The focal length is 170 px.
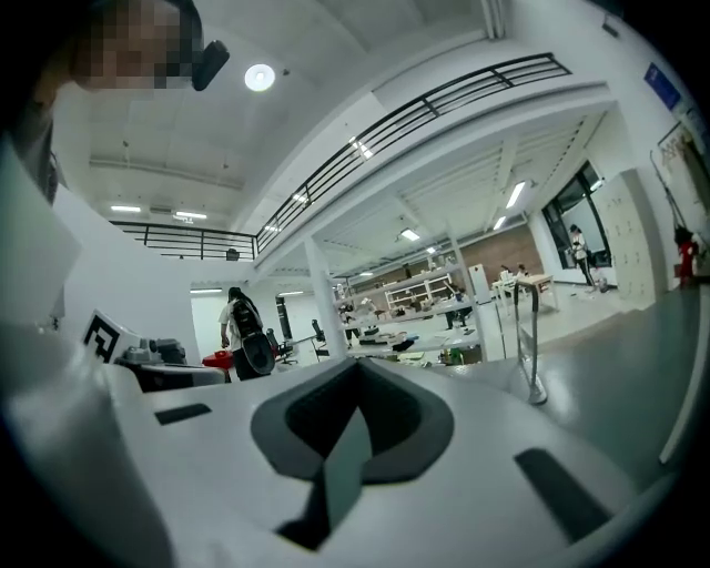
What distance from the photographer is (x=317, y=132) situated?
303.6cm

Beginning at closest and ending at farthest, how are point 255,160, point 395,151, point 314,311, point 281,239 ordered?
1. point 395,151
2. point 281,239
3. point 255,160
4. point 314,311

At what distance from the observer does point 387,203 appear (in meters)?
2.861

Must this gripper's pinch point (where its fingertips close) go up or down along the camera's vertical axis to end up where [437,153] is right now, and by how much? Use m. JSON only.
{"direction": "up", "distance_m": 1.489}

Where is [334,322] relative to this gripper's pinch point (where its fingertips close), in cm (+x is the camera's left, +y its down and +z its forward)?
(35.2, 65.4, 250.3)

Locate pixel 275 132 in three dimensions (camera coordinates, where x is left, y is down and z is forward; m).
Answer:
(2.100, -3.774, 3.246)

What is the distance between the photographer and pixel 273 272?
4.742 metres

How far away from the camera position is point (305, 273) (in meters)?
5.547

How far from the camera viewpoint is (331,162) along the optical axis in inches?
107.97

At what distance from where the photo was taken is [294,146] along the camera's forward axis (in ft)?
10.691

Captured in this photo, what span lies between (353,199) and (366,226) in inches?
53.94

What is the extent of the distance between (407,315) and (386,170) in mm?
1883

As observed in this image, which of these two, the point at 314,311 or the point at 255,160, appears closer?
the point at 255,160

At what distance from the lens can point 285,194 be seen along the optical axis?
5463 millimetres

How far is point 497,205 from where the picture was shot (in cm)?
338.6

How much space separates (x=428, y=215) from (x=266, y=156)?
4.623 metres

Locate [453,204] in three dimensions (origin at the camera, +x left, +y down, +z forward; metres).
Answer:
(-2.157, -1.649, 3.264)

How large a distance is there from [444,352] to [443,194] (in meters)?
2.798

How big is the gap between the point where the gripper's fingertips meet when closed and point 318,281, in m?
2.676

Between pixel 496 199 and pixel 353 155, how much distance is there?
3.457m

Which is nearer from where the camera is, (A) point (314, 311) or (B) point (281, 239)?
(B) point (281, 239)

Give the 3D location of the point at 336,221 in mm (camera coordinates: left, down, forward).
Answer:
(314, -887, 2511)

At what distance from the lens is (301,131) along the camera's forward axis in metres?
3.038

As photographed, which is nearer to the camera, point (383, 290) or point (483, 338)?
point (483, 338)

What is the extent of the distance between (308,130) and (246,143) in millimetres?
1925

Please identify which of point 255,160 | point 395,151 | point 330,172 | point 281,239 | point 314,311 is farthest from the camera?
point 314,311

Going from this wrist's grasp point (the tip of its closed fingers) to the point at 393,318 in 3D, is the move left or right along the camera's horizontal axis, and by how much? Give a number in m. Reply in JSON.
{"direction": "right", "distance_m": 0.478}
